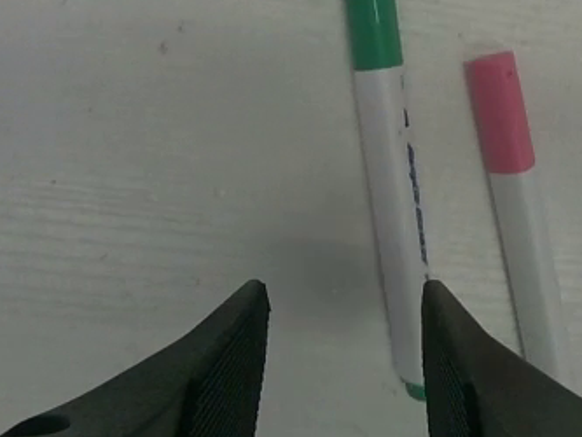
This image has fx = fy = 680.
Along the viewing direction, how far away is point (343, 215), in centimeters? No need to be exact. 19
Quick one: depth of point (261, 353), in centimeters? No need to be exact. 14
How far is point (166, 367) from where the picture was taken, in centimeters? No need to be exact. 10
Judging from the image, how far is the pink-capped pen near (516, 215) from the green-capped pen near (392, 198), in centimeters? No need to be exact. 3
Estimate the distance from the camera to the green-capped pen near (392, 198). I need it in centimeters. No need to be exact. 18
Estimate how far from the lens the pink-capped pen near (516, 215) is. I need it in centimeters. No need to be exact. 18
